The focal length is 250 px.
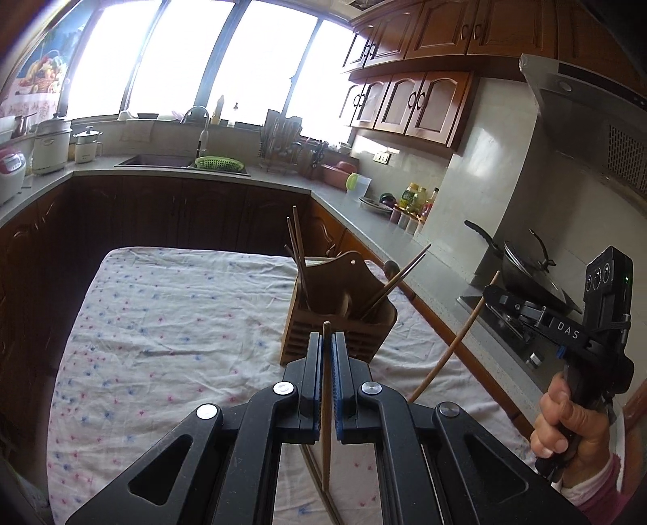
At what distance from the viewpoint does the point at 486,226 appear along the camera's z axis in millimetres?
834

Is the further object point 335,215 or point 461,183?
point 335,215

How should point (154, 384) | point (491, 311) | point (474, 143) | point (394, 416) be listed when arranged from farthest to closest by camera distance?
point (474, 143) > point (491, 311) > point (154, 384) > point (394, 416)

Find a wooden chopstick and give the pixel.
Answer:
(325, 404)

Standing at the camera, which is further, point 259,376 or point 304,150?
point 304,150

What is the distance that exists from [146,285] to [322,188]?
4.462 feet

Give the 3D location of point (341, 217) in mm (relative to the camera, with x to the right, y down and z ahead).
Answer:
(65, -268, 1113)

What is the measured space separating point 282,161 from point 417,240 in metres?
1.120

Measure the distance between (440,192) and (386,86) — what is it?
908mm

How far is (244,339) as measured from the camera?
0.418 m

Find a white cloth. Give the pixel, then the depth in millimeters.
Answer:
[170,322], 380 millimeters

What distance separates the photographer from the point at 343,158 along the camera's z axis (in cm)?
205.2

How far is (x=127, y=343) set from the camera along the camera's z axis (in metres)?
0.302

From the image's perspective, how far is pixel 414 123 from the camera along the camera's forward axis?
1108mm

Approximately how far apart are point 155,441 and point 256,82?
2.319m

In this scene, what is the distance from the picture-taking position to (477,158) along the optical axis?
0.845 meters

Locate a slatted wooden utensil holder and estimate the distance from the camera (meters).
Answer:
(339, 319), 0.356 meters

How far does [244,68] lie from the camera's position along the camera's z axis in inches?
56.99

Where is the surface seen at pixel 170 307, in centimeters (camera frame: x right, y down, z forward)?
(-30.3, 6.0, 41.0)

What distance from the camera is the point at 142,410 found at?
231 millimetres
